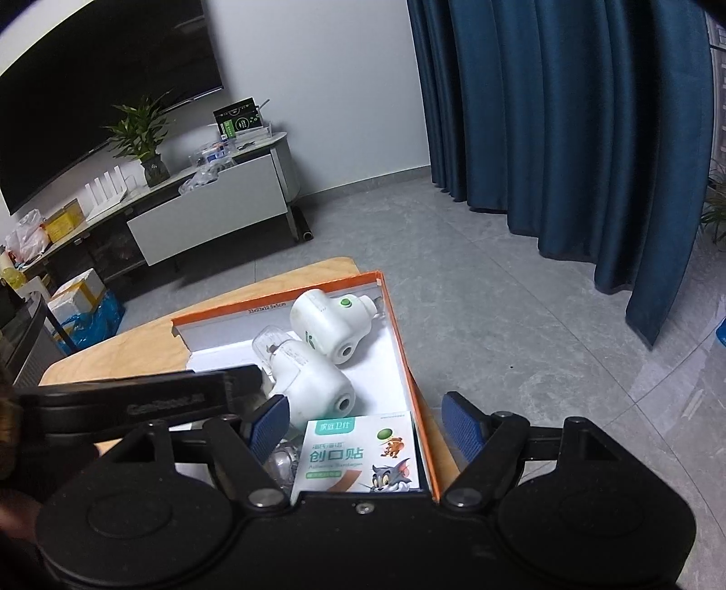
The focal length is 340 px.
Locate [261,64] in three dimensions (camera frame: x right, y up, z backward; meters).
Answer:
(-0.462, 1.127, -1.141)

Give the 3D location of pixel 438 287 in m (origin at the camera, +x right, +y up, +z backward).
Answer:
(0.217, 0.090, -0.988)

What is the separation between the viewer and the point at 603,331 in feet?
2.399

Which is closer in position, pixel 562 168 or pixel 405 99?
pixel 562 168

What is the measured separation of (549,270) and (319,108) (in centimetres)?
121.4

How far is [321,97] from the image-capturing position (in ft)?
4.322

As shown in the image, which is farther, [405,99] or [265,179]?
[405,99]

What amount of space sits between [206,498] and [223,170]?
1197mm

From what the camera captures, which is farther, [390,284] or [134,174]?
[134,174]

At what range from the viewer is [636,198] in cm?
61.8

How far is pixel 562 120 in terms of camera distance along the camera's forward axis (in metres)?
0.698

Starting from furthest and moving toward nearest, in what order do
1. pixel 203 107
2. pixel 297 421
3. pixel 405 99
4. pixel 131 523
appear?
pixel 405 99
pixel 203 107
pixel 297 421
pixel 131 523

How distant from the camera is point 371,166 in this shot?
5.282 feet

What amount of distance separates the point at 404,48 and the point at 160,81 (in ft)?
3.659

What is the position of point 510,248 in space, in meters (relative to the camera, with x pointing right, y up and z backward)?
(0.503, 0.243, -1.080)

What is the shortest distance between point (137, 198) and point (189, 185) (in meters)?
0.276

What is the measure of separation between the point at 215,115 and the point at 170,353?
1.307 meters

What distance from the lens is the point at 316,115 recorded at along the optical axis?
137.3 centimetres

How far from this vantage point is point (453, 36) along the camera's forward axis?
0.898 metres

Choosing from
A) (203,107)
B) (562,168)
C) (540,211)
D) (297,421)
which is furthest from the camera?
(203,107)

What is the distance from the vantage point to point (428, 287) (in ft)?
3.269

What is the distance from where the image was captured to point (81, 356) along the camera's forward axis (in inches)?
15.67

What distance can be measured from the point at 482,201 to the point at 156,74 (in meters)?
1.536
